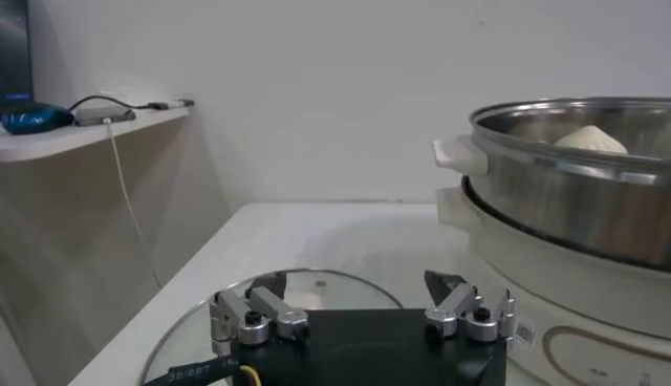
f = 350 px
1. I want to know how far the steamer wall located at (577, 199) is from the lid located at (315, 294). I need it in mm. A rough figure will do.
294 mm
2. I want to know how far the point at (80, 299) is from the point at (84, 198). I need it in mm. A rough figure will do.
324 mm
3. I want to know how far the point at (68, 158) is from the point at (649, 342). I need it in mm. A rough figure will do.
1007 mm
